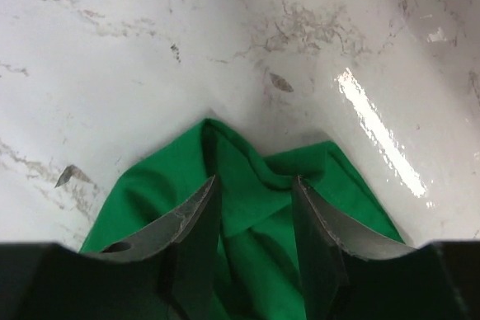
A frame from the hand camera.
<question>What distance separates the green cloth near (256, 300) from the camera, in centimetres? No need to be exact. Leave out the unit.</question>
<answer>18</answer>
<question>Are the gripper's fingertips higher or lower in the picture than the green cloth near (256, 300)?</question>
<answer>higher</answer>
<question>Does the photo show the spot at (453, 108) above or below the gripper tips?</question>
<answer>above</answer>
